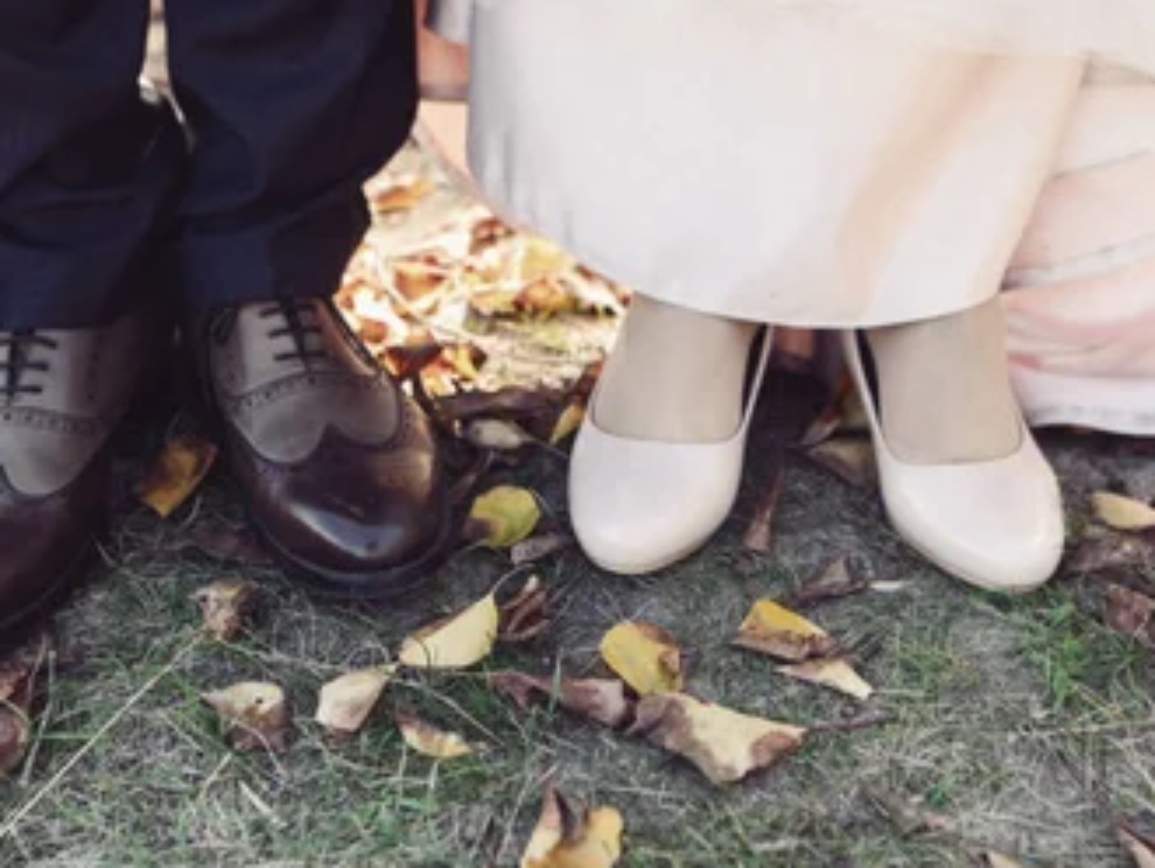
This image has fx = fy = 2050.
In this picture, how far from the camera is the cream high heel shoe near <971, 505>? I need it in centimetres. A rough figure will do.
104 centimetres
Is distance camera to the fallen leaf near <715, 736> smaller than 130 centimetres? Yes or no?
yes
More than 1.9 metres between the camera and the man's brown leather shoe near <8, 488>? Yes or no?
no
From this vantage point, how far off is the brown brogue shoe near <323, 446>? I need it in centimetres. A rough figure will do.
105 centimetres
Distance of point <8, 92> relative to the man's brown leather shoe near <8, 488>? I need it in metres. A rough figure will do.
0.20 metres
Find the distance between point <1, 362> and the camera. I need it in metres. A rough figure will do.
1.06 metres
